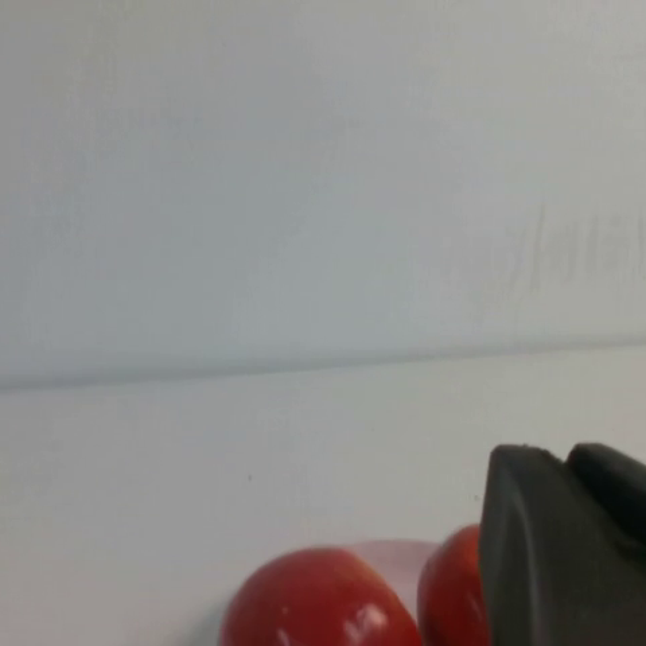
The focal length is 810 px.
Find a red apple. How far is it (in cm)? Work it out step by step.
Location: (314, 598)
Edges: (234, 596), (397, 596)
Size in pixels = 397 − 234 = 163 px
Real size ≈ 6.6 cm
Depth = focal length × real size / size in pixels = 810 × 6.6 / 163 = 32.8 cm
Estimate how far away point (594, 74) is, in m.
0.716
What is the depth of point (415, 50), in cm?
69.9
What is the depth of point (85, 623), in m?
0.442
